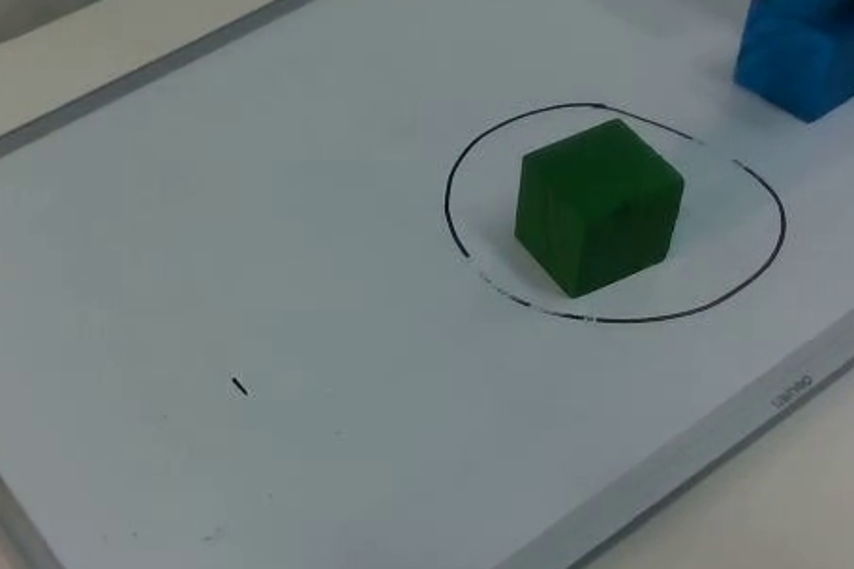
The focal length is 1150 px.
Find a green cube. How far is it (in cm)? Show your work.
Position in the image: (599, 196)
Endpoints: (519, 240), (676, 172)
Apparent size = sqrt((676 - 519)**2 + (240 - 172)**2) = 171 px
Real size ~ 7.3 cm
Distance = focal length * real size / apparent size = 1150 * 7.3 / 171 = 49.1 cm
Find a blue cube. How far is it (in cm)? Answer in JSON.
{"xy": [808, 32], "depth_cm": 55.3}
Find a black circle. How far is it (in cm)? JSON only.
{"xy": [575, 106], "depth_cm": 60.4}
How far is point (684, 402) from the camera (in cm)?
47.4
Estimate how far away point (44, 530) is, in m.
0.469
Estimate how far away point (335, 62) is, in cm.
65.4
